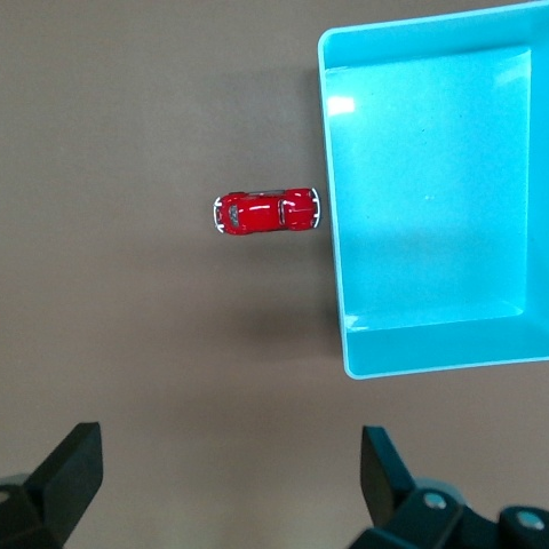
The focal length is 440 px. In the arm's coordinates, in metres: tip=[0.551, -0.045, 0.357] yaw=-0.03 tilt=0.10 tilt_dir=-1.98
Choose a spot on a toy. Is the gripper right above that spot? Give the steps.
Toy: at (265, 212)
Where the gripper would land: (263, 264)
Gap right in the picture ~ 0.005 m
Gap up in the picture ~ 0.063 m
Picture right, in the arm's axes = (cos(yaw), sin(yaw)) = (cos(-0.03), sin(-0.03)) = (1.000, -0.030)
Picture up, in the arm's axes = (-sin(yaw), cos(yaw)) = (0.030, 1.000)
Move = gap right * picture right + gap up * picture up = 0.005 * (1.000, -0.030) + 0.063 * (0.030, 1.000) = (0.007, 0.063) m
Goal = tip + move = (0.551, -0.045) + (0.007, 0.063) = (0.558, 0.018) m
Distance to move = sqrt(0.007**2 + 0.063**2) = 0.063 m
Lined up (within 0.02 m)? 0.063 >= 0.02, so no
